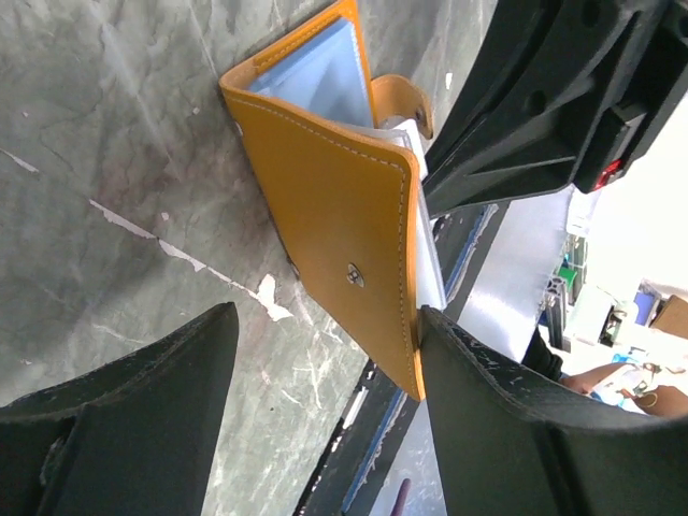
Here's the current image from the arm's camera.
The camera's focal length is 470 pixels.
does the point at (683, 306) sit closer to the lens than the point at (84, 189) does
no
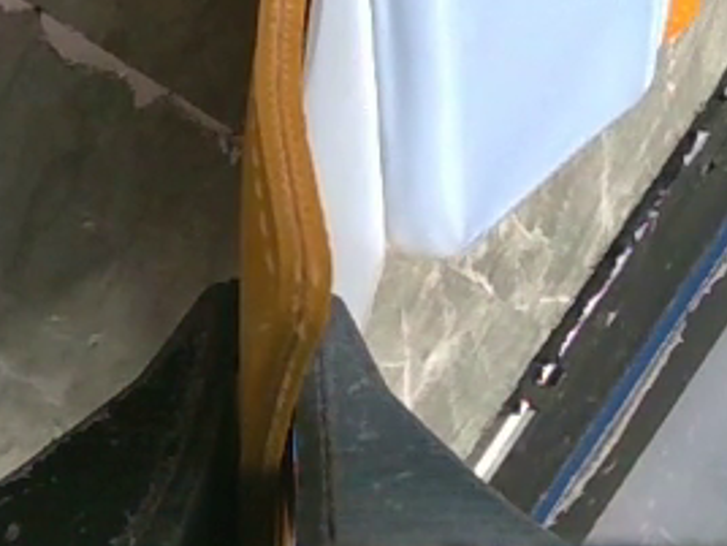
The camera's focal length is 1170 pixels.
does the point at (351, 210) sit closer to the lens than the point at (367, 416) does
no
